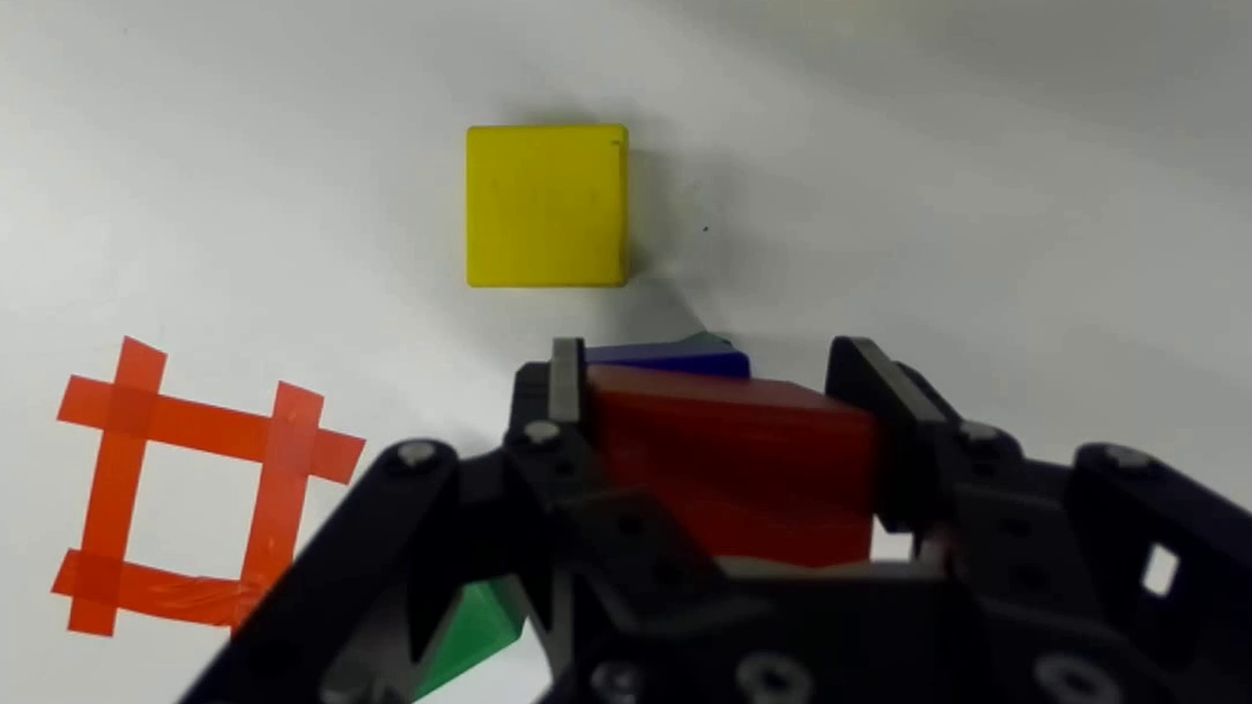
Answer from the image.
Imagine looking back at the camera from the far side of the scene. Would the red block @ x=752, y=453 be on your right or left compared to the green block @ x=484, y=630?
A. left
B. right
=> A. left
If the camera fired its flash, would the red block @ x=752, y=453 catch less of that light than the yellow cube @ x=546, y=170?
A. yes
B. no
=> B. no
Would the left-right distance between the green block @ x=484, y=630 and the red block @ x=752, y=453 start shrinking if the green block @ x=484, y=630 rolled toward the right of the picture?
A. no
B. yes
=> B. yes
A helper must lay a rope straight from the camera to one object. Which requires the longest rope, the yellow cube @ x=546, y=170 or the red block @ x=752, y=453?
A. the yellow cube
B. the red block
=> A. the yellow cube
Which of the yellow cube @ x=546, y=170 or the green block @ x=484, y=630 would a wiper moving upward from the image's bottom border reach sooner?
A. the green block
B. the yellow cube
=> A. the green block
